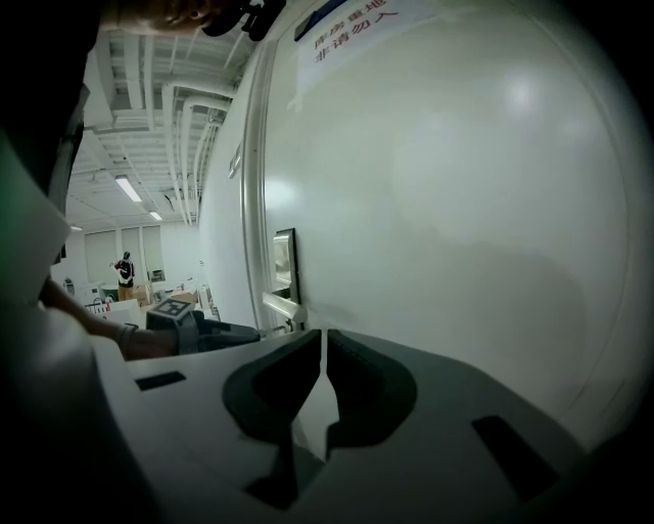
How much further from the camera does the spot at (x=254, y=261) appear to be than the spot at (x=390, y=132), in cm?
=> 27.5 cm.
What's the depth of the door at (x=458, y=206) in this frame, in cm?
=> 10.5 cm.
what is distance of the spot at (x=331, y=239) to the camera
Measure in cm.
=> 22.1 cm.
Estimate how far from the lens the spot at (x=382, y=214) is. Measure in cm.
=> 16.0 cm.
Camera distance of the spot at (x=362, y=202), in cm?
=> 17.6 cm.
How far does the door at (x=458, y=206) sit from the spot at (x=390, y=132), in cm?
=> 10.6 cm.
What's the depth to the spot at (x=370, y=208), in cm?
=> 16.9 cm.
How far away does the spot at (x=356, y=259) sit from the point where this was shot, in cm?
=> 19.4 cm.
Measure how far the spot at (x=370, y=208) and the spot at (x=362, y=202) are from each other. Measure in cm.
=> 1.5 cm.
